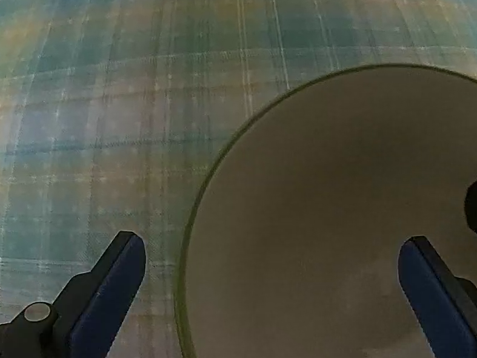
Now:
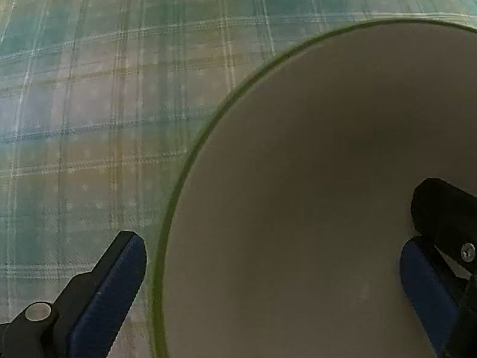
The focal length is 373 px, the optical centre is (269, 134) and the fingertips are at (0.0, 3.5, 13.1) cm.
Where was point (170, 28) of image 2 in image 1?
[195, 57]
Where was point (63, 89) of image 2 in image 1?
[97, 106]
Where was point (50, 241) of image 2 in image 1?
[81, 241]
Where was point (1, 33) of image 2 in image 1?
[38, 51]
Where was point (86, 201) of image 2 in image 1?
[116, 207]
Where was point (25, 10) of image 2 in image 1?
[61, 31]
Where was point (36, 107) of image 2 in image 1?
[72, 121]
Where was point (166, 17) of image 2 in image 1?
[192, 46]
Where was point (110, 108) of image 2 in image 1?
[140, 126]
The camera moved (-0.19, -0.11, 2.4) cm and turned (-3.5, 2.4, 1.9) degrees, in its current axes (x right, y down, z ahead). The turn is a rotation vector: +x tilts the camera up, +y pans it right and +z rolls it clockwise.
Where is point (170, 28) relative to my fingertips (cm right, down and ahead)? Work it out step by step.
In image 1: (195, 57)
Lens distortion: small
With the camera's turn undone = (195, 57) rotated by (3.5, -2.4, -1.9) degrees = (174, 35)
Shift in y = 35 - 28 = 7 px, too small to triangulate
Depth by eye ≈ 20.0 cm
Right of the camera ≈ -5.7 cm
Down from the camera ≈ -6.0 cm
Offset = (right, down, depth) - fingertips = (-5.7, -6.0, 20.0) - (0.0, 3.5, 13.1) = (-5.7, -9.5, 6.9) cm
Would the fingertips close on that exact spot? no
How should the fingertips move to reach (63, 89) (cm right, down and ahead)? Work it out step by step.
In image 1: (97, 106)
Lens distortion: too large to triangulate
Depth by eye ≈ 18.0 cm
Right of the camera ≈ -11.3 cm
Down from the camera ≈ -2.5 cm
Offset = (right, down, depth) - fingertips = (-11.3, -2.5, 18.0) - (0.0, 3.5, 13.1) = (-11.3, -6.0, 4.9) cm
Would the fingertips close on that exact spot? no
